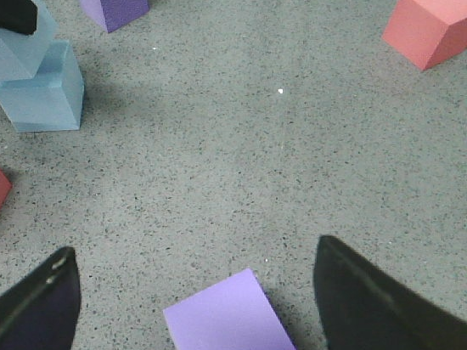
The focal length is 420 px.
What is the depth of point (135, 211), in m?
0.358
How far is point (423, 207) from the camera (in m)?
0.356
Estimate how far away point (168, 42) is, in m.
0.478
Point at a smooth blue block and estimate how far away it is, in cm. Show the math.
Position in the image: (45, 102)
Opposite edges: (10, 120), (81, 75)
Span in the image = √((81 − 10)² + (120 − 75)²) = 84 px
Real span ≈ 8.0 cm
Distance from the camera = focal length × real span / span in the image = 420 × 8.0 / 84 = 40.0 cm
